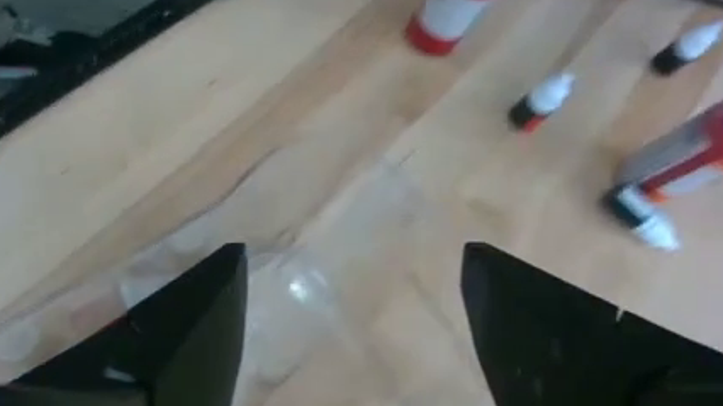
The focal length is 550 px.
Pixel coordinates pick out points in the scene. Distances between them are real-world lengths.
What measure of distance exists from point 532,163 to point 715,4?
25.0cm

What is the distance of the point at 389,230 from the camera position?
31.0 cm

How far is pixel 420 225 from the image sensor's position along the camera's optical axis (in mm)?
317

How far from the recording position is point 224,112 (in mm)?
306

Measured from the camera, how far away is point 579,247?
34.1 centimetres

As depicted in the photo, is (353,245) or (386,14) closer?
(353,245)

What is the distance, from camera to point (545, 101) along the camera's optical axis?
333mm

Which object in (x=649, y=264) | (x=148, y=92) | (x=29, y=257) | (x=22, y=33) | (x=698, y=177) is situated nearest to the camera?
(x=29, y=257)

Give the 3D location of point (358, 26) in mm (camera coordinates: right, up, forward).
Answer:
(-2, 114, 354)

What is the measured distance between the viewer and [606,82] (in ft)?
1.301

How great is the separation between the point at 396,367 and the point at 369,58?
185 mm

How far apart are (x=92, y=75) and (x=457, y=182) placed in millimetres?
217

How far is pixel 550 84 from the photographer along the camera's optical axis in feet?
1.078

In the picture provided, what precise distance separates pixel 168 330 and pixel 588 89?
37.9 cm

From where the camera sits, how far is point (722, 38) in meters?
0.449

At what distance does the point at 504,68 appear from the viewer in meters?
0.375

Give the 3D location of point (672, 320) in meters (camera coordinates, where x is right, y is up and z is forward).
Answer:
(0.182, -0.068, 0.342)

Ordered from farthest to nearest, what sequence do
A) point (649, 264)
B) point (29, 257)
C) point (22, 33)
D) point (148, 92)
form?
1. point (22, 33)
2. point (649, 264)
3. point (148, 92)
4. point (29, 257)

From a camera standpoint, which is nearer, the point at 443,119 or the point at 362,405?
the point at 362,405

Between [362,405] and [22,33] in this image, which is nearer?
[362,405]

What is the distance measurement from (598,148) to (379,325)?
19.4cm

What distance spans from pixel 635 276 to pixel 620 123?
0.107m

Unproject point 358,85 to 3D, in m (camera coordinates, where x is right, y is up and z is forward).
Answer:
(-0.002, 0.072, 0.338)
